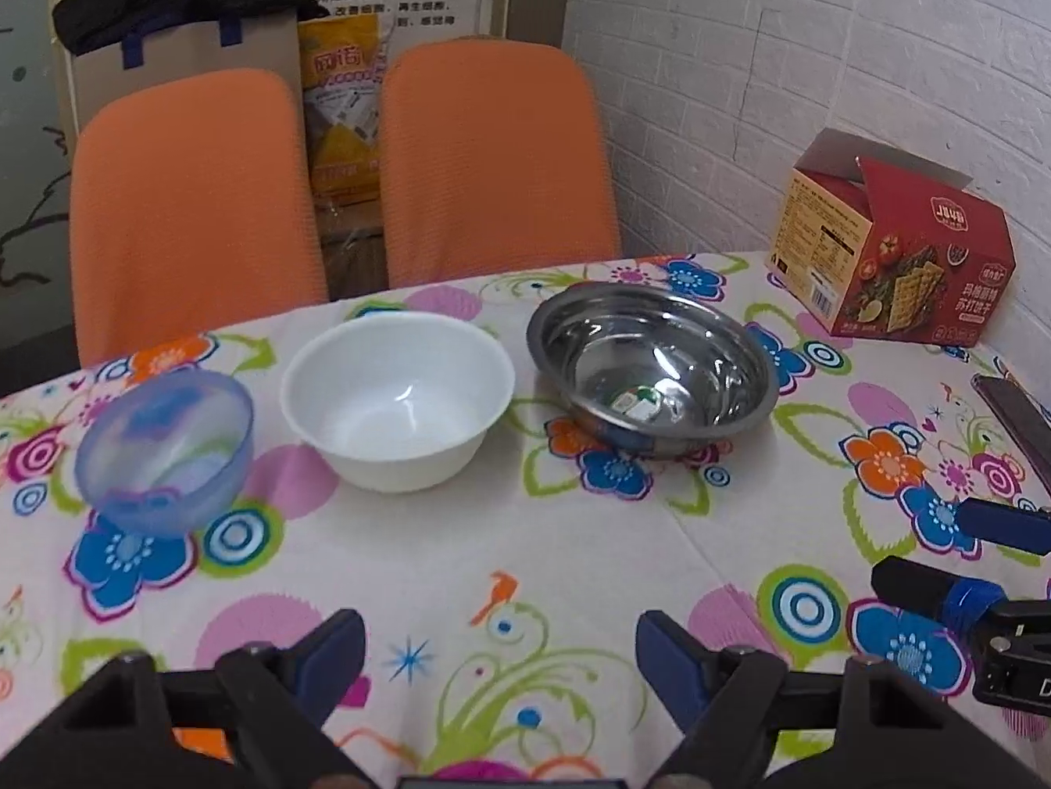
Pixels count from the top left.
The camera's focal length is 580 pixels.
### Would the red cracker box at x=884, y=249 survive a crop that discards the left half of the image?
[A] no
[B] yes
B

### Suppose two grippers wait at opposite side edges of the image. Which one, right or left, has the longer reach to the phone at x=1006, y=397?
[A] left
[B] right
A

